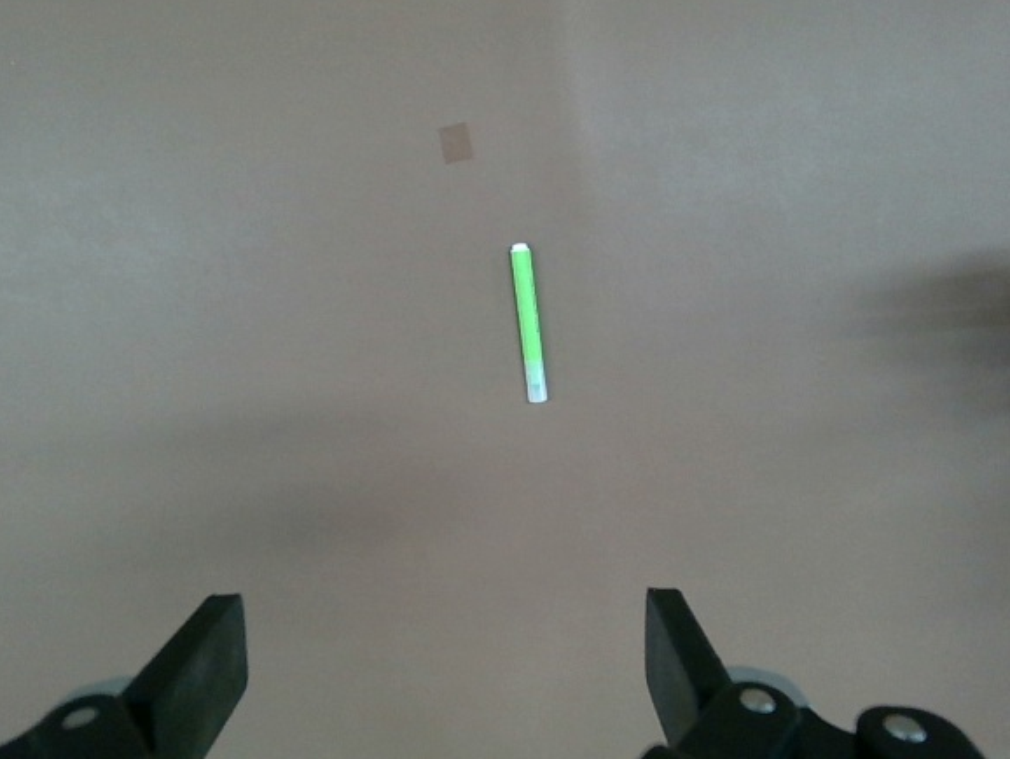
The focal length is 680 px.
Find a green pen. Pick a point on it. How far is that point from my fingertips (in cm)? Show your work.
Where the fingertips would meet: pixel (448, 603), depth ≈ 16.4 cm
Green pen: pixel (518, 252), depth ≈ 55.9 cm
Ahead = object depth − fingertip depth = 55.9 − 16.4 = 39.5 cm
Right of the fingertips ≈ 3.2 cm
Down from the fingertips ≈ -14.0 cm
Distance = √(ahead² + right² + down²) = √(39.5² + 3.2² + (-14.0)²) = 42.0 cm
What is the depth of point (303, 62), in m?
0.550
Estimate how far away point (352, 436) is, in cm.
58.4
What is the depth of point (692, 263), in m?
0.561
